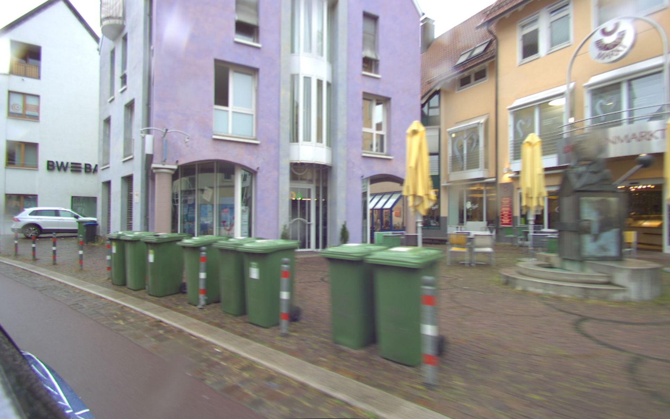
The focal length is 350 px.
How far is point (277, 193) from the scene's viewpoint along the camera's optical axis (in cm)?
1070

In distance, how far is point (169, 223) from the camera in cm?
935

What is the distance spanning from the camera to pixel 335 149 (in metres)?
11.9

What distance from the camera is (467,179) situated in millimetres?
18325

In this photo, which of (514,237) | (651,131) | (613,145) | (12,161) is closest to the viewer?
(651,131)

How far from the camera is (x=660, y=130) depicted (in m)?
10.2

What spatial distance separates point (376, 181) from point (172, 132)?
881cm

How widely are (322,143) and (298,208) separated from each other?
237 cm

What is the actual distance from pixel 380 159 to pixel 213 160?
19.2 feet

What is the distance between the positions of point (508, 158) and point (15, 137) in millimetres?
28970

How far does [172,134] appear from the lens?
30.6 feet

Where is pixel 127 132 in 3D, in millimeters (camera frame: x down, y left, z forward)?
(-2991, 8244, 14193)

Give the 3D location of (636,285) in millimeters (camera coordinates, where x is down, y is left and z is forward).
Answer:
(1096, -4511, 5116)

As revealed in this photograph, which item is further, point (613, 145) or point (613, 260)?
point (613, 145)

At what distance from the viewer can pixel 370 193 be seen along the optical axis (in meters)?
12.8

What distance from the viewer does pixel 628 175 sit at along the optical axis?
629 centimetres

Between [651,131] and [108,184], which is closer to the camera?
[651,131]

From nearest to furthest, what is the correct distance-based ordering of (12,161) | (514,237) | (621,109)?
(621,109), (514,237), (12,161)

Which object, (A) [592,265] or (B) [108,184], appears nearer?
(A) [592,265]

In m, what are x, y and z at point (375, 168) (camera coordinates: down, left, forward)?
(-1.39, -1.65, 12.57)

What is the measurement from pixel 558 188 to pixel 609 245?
4.07ft

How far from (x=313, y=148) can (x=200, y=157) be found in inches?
140

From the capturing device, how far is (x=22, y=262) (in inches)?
413
